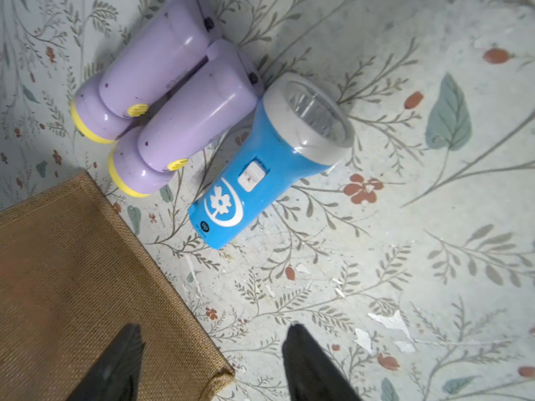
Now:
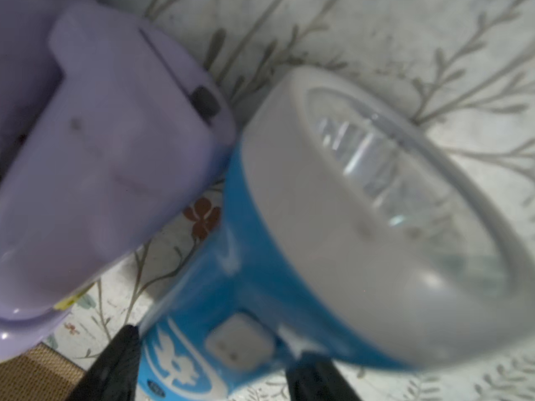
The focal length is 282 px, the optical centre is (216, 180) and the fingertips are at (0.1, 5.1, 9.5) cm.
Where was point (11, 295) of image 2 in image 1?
[158, 151]
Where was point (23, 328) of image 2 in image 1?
[153, 174]
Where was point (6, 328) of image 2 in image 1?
[148, 170]
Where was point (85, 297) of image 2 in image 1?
[168, 193]
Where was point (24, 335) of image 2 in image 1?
[152, 179]
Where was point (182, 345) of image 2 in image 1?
[226, 187]
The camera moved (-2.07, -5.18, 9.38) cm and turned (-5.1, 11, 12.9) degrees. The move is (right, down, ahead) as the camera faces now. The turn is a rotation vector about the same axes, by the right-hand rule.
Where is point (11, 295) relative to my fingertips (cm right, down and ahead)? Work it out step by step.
In image 1: (158, 151)
Lens distortion: small, but non-square pixels can throw off triangulation
Depth ≈ 7.8 cm
Right of the camera ≈ -5.7 cm
Down from the camera ≈ 3.0 cm
Offset = (right, down, depth) − fingertips = (-5.7, 3.0, 7.8) − (0.1, 5.1, 9.5) = (-5.8, -2.1, -1.7) cm
Between the fingers? no
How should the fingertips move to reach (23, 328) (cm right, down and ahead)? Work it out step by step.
In image 1: (153, 174)
Lens distortion: small
Corrected for the turn = (153, 174) rotated by (5.1, -11, -12.9) degrees = (90, 169)
Shift in y = 169 − 328 = -159 px
Pixels from centre = 169 − 180 = -11 px
Depth = (focal length × move down − pixels from centre × move ahead) ÷ shift = (282 × (-5.18) − (-11) × 9.38) ÷ (-159) = (-1460.76 − (-103.18)) ÷ (-159) = -1357.58 ÷ (-159) = 8.5 cm
Right of the camera ≈ -5.9 cm
Down from the camera ≈ 4.2 cm
Offset = (right, down, depth) − fingertips = (-5.9, 4.2, 8.5) − (0.1, 5.1, 9.5) = (-6.0, -0.9, -1.0) cm
Between the fingers? no
